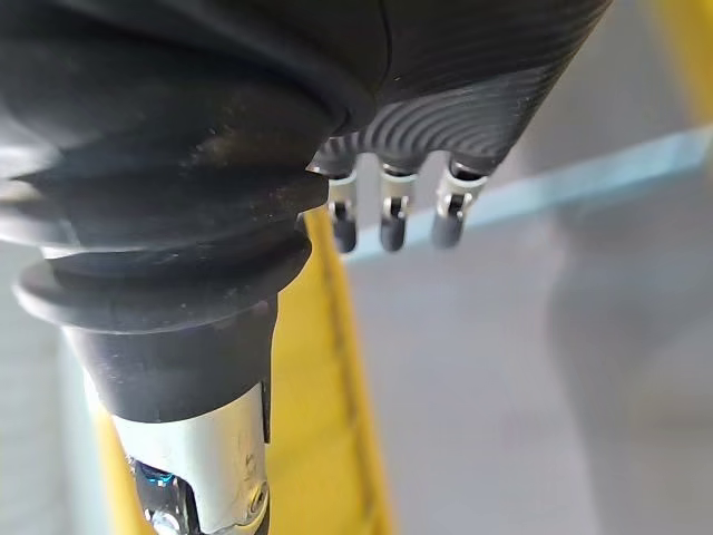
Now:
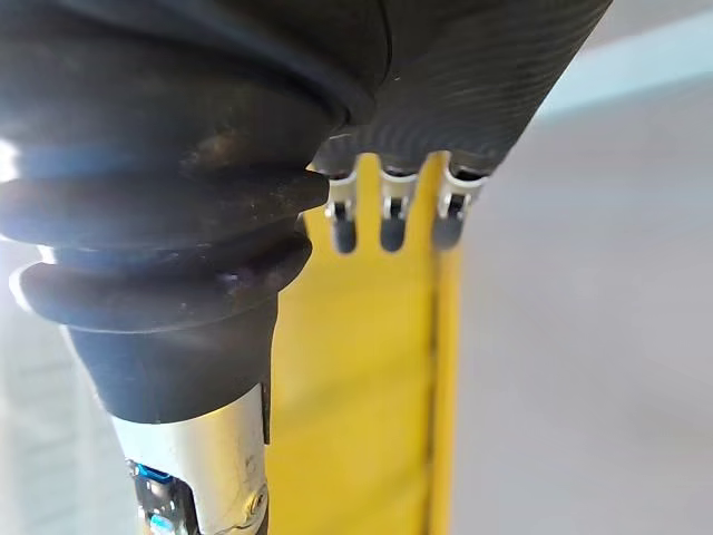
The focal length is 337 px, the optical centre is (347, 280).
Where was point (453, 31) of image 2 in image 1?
on the gripper
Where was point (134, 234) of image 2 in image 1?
on the gripper
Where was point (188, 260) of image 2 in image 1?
on the gripper
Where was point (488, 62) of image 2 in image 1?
on the gripper
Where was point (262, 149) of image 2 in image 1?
on the gripper
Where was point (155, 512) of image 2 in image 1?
on the gripper
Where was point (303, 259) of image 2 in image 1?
on the gripper
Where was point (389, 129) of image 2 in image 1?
on the gripper
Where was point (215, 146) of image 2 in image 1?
on the gripper
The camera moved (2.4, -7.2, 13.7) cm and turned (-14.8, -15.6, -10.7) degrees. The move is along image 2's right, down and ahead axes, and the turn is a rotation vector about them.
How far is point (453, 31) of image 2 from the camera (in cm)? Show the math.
In image 1: it moves with the camera, so can't triangulate
Depth ~ 5.7 cm
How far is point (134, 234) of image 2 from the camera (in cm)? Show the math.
In image 1: it moves with the camera, so can't triangulate
Depth ~ 4.4 cm
